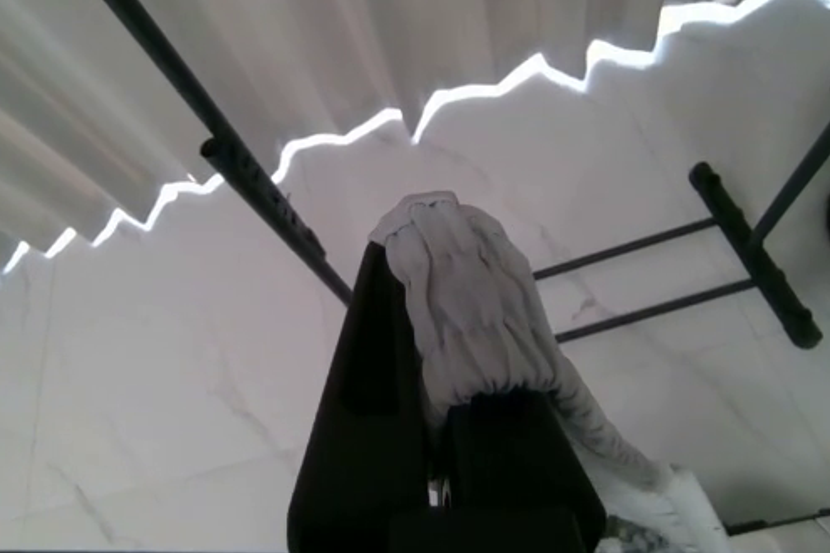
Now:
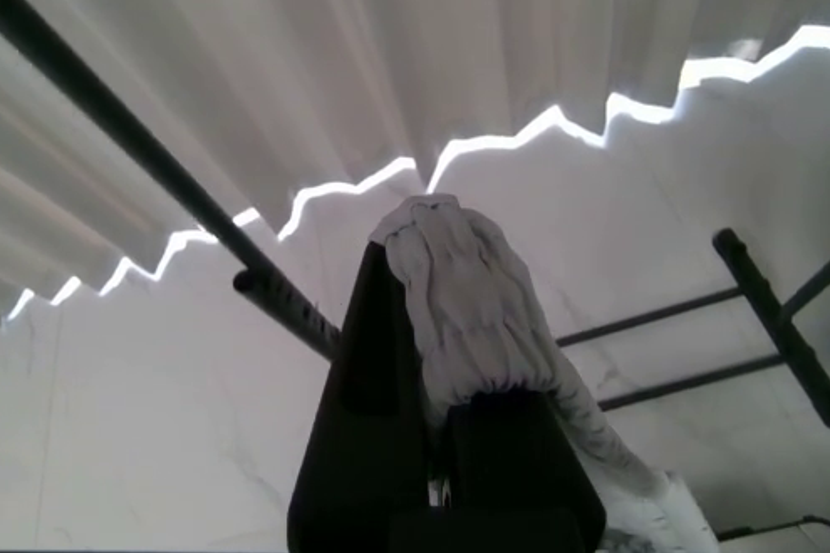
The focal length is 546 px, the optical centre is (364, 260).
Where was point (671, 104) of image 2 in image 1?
[651, 49]
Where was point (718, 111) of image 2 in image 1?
[698, 54]
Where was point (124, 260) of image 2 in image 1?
[117, 211]
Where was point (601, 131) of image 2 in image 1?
[582, 76]
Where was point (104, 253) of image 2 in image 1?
[98, 204]
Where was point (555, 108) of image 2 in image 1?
[538, 56]
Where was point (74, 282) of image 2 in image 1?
[69, 233]
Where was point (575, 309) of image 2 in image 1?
[553, 241]
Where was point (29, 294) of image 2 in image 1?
[24, 246]
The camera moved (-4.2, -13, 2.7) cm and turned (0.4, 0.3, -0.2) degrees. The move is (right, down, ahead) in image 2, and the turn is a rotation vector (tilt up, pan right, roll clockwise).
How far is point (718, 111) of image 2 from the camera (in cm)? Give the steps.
In image 1: (698, 54)
Lens distortion: small
Without the rotation = (698, 54) rotated by (-0.4, -0.3, 0.2) degrees = (694, 60)
Parallax in y = 60 - 111 = -51 px
Pixels from centre = 60 - 260 = -200 px
Depth = (focal length * move down - pixels from centre * move ahead) / parallax = (546 * (-13) - (-200) * 2.7) / (-51) = (-7098 - (-540)) / (-51) = -6558 / (-51) = 128.6 cm
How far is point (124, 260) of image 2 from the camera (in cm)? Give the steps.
In image 1: (117, 211)
Lens distortion: small
Without the rotation = (117, 211) rotated by (-0.4, -0.3, 0.2) degrees = (114, 214)
Parallax in y = 214 - 260 = -46 px
Pixels from centre = 214 - 260 = -46 px
Depth = (focal length * move down - pixels from centre * move ahead) / parallax = (546 * (-13) - (-46) * 2.7) / (-46) = (-7098 - (-124.2)) / (-46) = -6973.8 / (-46) = 151.6 cm
